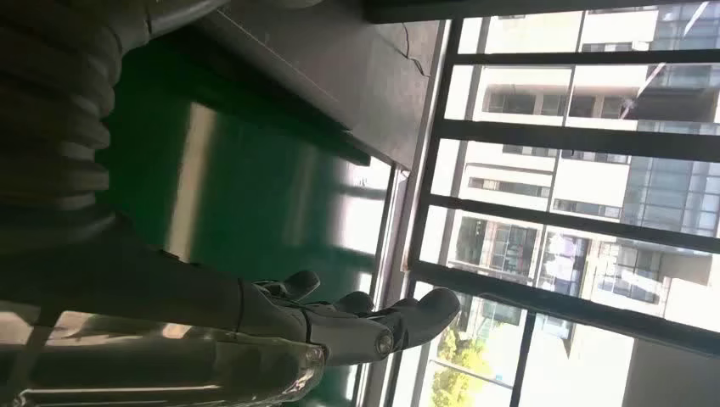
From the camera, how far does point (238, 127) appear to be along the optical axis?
434 mm

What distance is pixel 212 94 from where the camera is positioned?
0.391 metres

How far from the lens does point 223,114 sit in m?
0.410

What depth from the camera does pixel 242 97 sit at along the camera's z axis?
426 millimetres
